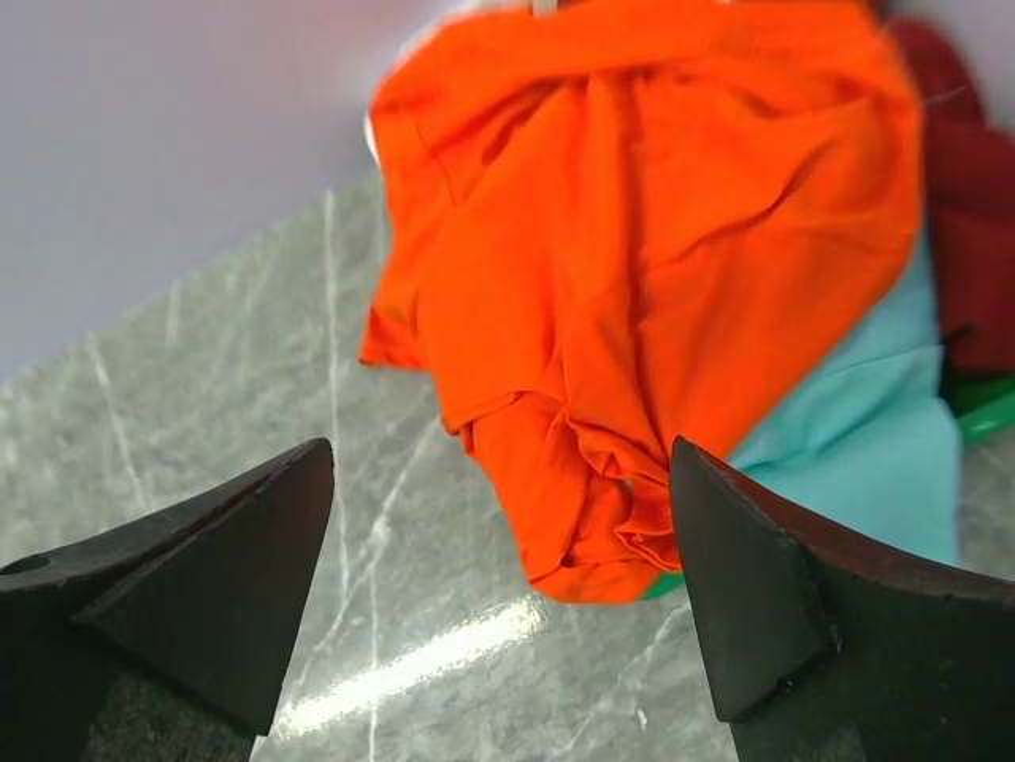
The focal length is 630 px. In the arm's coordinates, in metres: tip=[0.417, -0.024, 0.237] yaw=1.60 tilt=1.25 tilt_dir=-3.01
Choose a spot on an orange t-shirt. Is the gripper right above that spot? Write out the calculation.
Orange t-shirt: at (654, 199)
Where the gripper would land: (611, 529)
Error right in the image ≈ 0.033 m
Error up in the image ≈ 0.149 m
Image right, in the arm's axes = (cos(yaw), sin(yaw)) = (cos(1.60), sin(1.60)) = (-0.029, 1.000)
Image up, in the arm's axes = (-sin(yaw), cos(yaw)) = (-1.000, -0.029)
Move = error right × image right + error up × image up = 0.033 × (-0.029, 1.000) + 0.149 × (-1.000, -0.029) = (-0.150, 0.029) m
Goal = tip + move = (0.417, -0.024) + (-0.150, 0.029) = (0.267, 0.005) m
Distance to move = √((-0.150)² + 0.029²) = 0.153 m
Lined up (within 0.02 m)? 0.153 ≥ 0.02, so no
